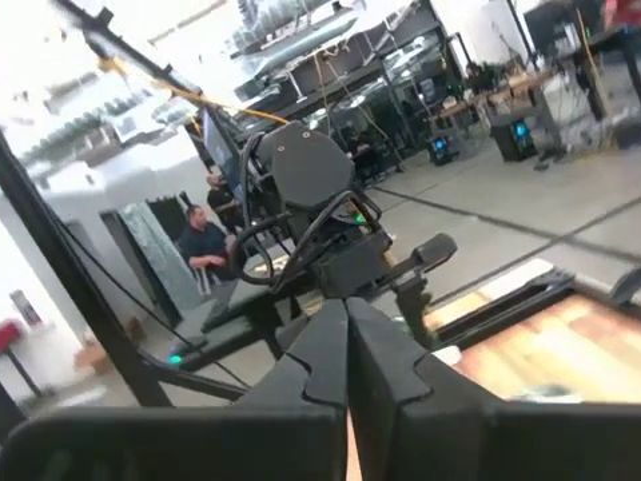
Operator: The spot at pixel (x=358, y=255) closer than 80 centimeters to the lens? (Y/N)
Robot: Y
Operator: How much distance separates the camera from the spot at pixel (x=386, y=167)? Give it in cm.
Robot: 617.8 centimeters
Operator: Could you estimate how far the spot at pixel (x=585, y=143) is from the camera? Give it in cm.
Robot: 467.4 centimeters
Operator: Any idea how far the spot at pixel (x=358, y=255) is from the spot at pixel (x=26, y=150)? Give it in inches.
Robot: 219.4 inches
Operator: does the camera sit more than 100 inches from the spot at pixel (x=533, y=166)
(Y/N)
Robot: Y
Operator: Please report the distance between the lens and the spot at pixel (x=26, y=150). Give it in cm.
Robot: 468.6 centimeters
